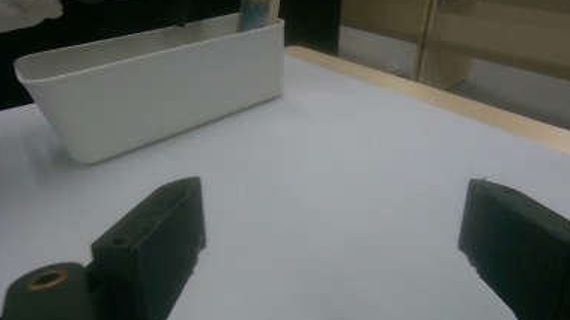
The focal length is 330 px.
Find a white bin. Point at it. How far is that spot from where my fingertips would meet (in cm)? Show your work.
Where the fingertips would meet: at (328, 191), depth ≈ 11.2 cm
White bin: at (124, 90), depth ≈ 31.3 cm
Ahead = object depth - fingertip depth = 31.3 - 11.2 = 20.1 cm
Right of the fingertips ≈ -18.1 cm
Down from the fingertips ≈ -8.5 cm
Total distance = √(ahead² + right² + down²) = √(20.1² + (-18.1)² + (-8.5)²) = 28.4 cm
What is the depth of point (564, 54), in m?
1.260
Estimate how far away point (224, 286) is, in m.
0.219
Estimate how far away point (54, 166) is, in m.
0.334
